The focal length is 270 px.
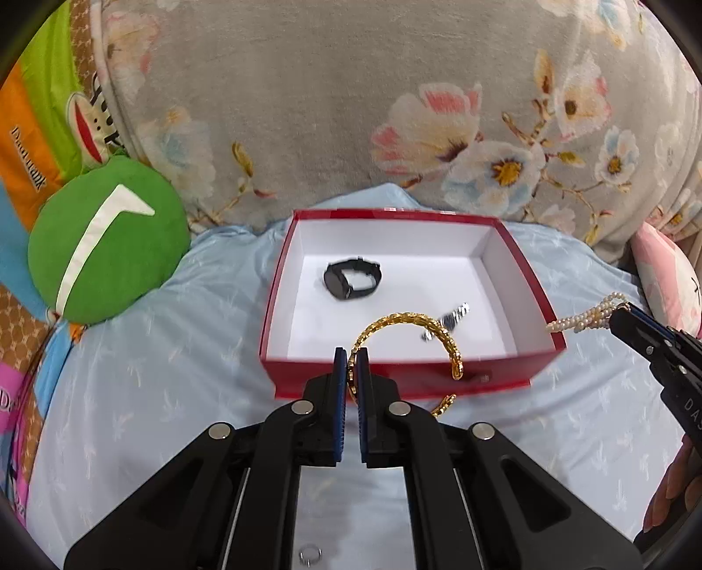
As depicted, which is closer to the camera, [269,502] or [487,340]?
[269,502]

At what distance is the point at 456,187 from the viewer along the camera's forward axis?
0.46 metres

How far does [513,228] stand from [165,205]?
26.87 inches

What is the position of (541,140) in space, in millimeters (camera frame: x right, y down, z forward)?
(345, -261, 347)

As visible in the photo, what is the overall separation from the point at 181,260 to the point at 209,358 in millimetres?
253

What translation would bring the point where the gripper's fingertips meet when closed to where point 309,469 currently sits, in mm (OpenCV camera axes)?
(-41, 148, 88)

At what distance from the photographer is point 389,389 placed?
0.09m

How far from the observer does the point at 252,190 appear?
44.9cm

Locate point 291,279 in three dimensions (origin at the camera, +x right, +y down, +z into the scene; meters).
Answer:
(-0.081, -0.007, 0.364)

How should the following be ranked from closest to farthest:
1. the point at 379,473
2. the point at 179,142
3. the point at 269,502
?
the point at 269,502, the point at 379,473, the point at 179,142

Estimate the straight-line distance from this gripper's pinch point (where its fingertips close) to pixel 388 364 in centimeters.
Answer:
9.9

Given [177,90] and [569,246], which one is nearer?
[177,90]

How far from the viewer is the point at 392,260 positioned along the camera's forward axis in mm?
439

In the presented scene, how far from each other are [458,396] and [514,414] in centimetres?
7.9

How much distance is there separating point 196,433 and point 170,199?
0.43m

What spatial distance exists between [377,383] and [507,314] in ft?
1.14

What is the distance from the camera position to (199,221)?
49.8 centimetres

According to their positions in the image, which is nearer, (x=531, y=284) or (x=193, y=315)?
(x=531, y=284)

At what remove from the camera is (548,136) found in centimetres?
33.6

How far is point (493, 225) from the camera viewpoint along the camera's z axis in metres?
0.39

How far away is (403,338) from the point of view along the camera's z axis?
0.34 metres

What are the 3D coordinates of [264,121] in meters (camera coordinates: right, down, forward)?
(-0.133, -0.251, 0.347)

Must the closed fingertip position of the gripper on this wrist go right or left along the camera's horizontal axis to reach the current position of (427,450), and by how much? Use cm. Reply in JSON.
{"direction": "right", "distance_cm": 1.9}

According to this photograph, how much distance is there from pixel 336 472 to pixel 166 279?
1.460ft

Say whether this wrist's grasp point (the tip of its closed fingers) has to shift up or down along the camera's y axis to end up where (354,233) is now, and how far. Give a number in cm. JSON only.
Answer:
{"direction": "up", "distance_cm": 11.3}

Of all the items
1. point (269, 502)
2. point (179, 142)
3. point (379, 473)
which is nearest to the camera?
point (269, 502)

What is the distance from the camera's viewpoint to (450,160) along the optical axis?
0.41 m
